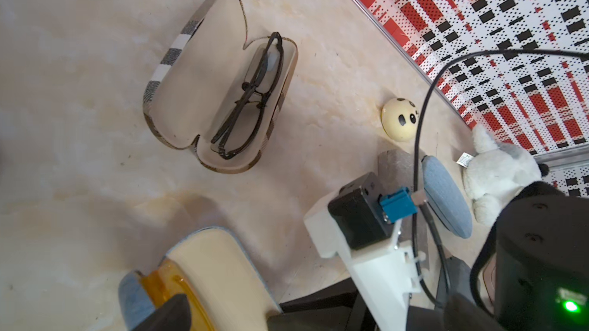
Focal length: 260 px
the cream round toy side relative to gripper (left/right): right
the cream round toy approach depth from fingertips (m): 0.327
